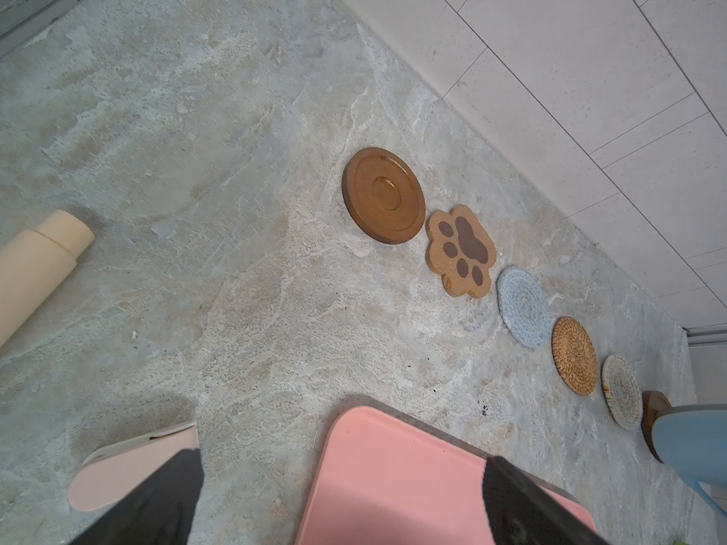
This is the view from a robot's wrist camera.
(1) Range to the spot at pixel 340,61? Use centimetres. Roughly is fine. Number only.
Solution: 39
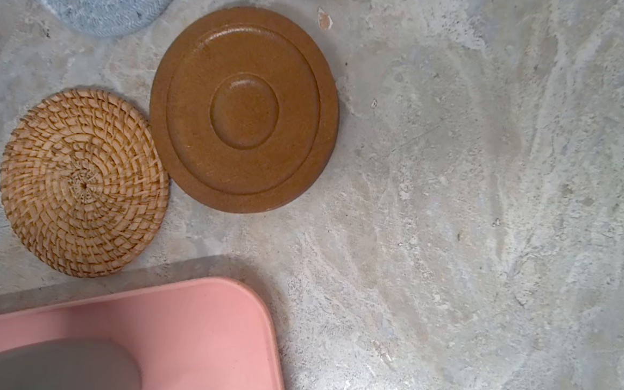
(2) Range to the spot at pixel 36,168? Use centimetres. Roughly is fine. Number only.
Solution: 25
